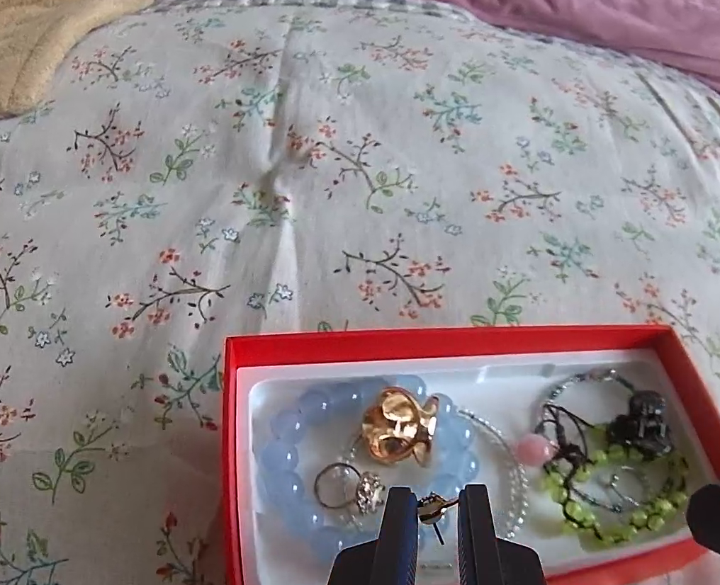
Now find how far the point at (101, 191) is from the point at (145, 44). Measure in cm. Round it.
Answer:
15 cm
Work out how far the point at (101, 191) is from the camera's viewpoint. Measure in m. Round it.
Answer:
0.30 m
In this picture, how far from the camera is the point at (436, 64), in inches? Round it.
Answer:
14 in
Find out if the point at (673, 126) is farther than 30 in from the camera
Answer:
no
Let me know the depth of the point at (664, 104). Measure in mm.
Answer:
396 mm
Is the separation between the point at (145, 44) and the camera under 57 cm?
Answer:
yes
